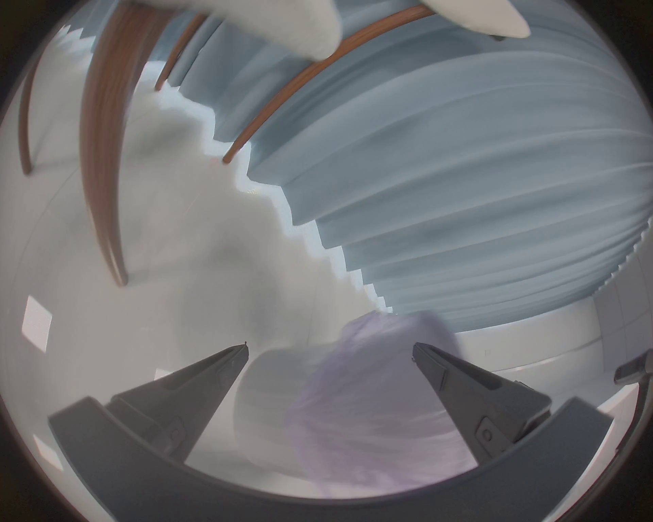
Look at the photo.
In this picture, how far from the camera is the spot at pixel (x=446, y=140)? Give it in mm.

326 mm

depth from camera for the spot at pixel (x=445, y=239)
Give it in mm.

613 mm

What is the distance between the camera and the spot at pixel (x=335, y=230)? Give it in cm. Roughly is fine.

69 cm

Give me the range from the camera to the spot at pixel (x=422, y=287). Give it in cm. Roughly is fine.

98 cm

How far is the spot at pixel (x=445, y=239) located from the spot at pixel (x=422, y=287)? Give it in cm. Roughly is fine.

46 cm

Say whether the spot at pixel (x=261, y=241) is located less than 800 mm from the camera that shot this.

Yes

